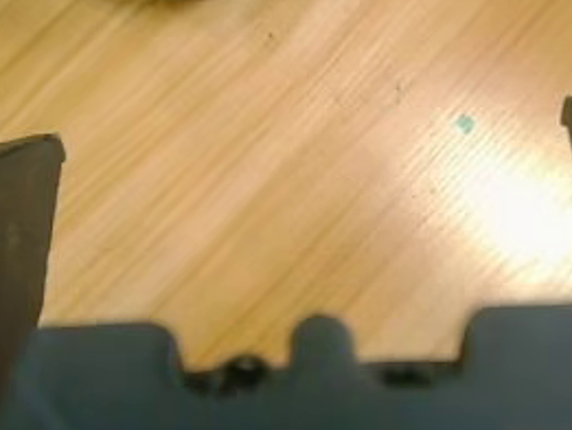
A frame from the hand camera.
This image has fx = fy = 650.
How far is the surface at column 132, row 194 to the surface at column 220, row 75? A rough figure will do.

0.06 meters

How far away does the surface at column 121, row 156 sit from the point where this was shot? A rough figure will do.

0.27 meters

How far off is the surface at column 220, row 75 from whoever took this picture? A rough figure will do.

0.27 meters

